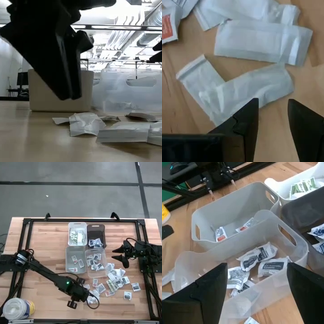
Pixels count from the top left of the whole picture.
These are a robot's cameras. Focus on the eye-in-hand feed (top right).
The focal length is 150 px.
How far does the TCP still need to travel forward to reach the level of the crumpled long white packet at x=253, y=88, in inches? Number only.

1.0

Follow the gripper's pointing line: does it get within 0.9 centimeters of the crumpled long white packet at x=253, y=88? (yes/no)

No.

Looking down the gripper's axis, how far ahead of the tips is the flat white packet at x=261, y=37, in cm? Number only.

4.4

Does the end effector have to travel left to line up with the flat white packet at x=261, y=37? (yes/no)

Yes.

